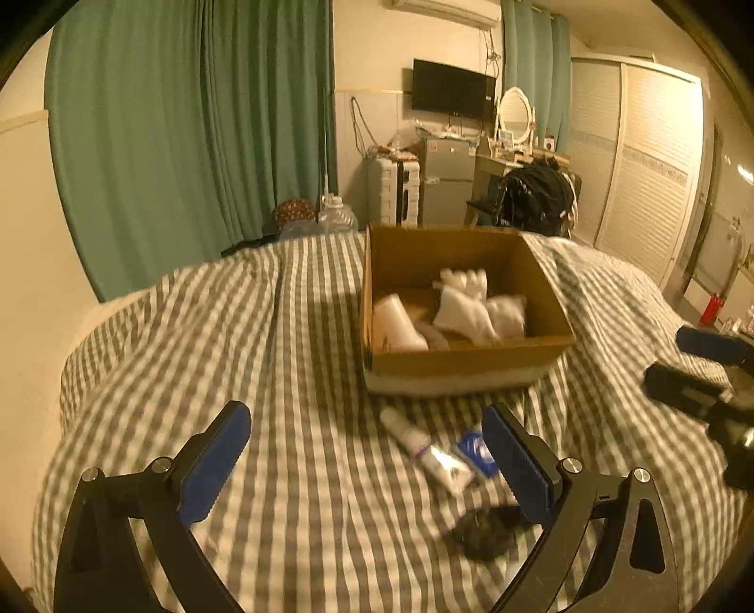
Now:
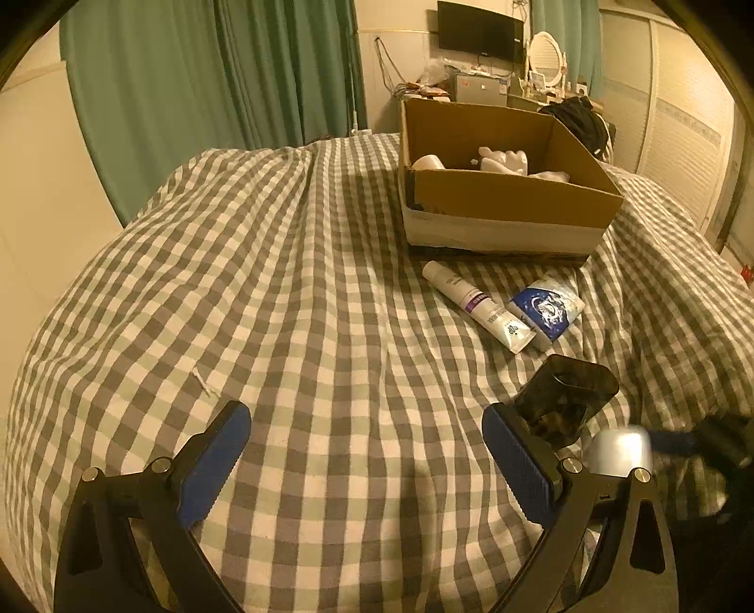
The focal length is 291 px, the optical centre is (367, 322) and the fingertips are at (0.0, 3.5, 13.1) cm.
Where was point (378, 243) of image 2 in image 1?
[341, 389]
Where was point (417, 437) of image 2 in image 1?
[370, 571]
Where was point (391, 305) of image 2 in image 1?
[352, 455]
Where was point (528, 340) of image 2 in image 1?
[467, 481]
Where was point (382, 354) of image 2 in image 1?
[344, 511]
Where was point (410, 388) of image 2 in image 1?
[366, 534]
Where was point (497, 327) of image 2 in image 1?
[441, 474]
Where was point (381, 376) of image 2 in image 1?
[343, 530]
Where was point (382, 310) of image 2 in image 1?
[344, 470]
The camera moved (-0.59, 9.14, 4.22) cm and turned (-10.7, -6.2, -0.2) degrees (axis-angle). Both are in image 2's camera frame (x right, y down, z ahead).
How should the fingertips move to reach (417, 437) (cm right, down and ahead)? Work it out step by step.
In image 1: (370, 571)
Lens distortion: too large to triangulate
Depth ≈ 14.5 cm
Right of the camera ≈ 2.7 cm
Down from the camera ≈ 6.1 cm
Offset = (right, down, depth) - fingertips = (2.7, 6.1, 14.5) - (0.0, 3.5, 13.1) = (2.7, 2.6, 1.4) cm
Between the fingers? no
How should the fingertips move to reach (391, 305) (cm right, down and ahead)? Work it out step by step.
In image 1: (352, 455)
Lens distortion: too large to triangulate
Depth ≈ 23.7 cm
Right of the camera = (x - centre x) · depth / focal length = (391 - 367) · 23.7 / 291 = 2.0 cm
Down from the camera = (y - centre y) · depth / focal length = (305 - 322) · 23.7 / 291 = -1.4 cm
Offset = (right, down, depth) - fingertips = (2.0, -1.4, 23.7) - (0.0, 3.5, 13.1) = (2.0, -4.9, 10.6) cm
Between the fingers? no
